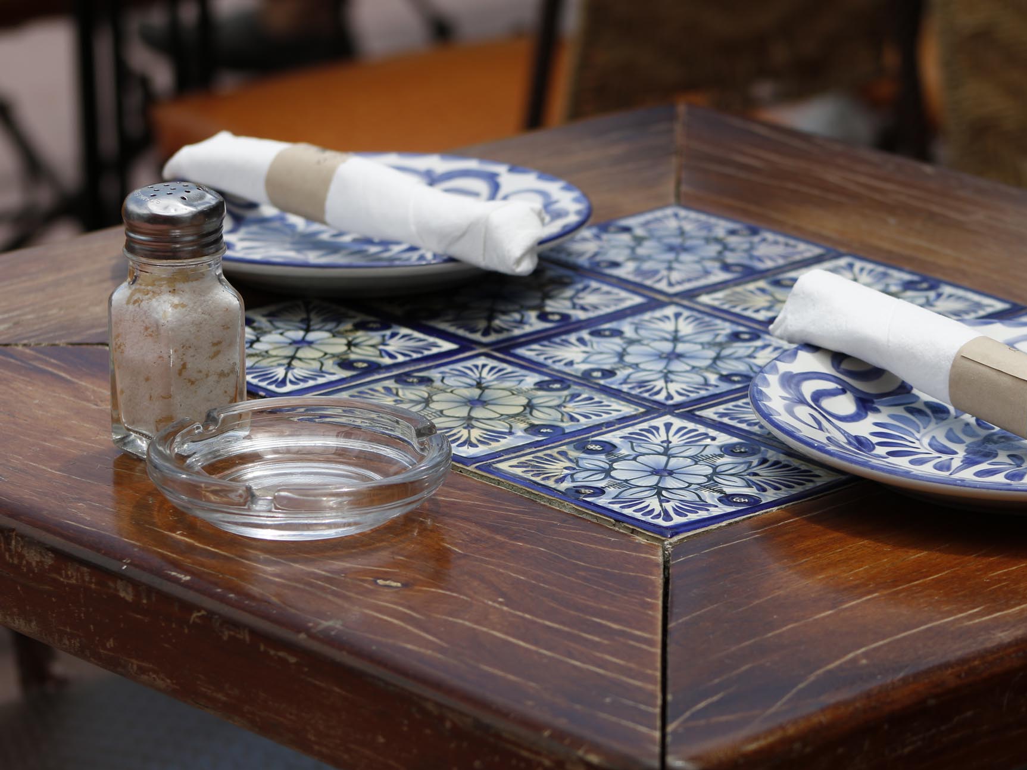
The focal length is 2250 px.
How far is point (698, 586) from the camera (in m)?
0.78
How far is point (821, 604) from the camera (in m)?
0.77
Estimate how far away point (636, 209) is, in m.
1.19
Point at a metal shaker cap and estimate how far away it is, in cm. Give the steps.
Position in the image: (174, 221)
Edge pixels: (125, 222), (224, 217)
Size in pixels = √((224 - 125)² + (222 - 217)²) = 99 px
True size ≈ 3.6 cm
Distance = focal length · true size / size in pixels = 2250 · 3.6 / 99 = 81.8 cm
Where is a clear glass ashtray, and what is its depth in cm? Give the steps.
Position in the image: (299, 467)
Edge pixels: (147, 469), (451, 460)
Size in pixels = √((451 - 147)² + (469 - 460)²) = 304 px
True size ≈ 11.2 cm
Distance = focal length · true size / size in pixels = 2250 · 11.2 / 304 = 82.9 cm
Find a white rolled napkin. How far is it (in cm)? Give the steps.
Position in the image: (365, 200)
Edge pixels: (181, 149), (536, 243)
Size in pixels = √((536 - 181)² + (243 - 149)²) = 367 px
True size ≈ 16.8 cm
Distance = focal length · true size / size in pixels = 2250 · 16.8 / 367 = 103.0 cm
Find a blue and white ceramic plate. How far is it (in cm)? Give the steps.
Position in the image: (371, 258)
Edge pixels: (223, 265), (581, 193)
Size in pixels = √((581 - 223)² + (265 - 193)²) = 365 px
True size ≈ 17.3 cm
Distance = focal length · true size / size in pixels = 2250 · 17.3 / 365 = 106.6 cm
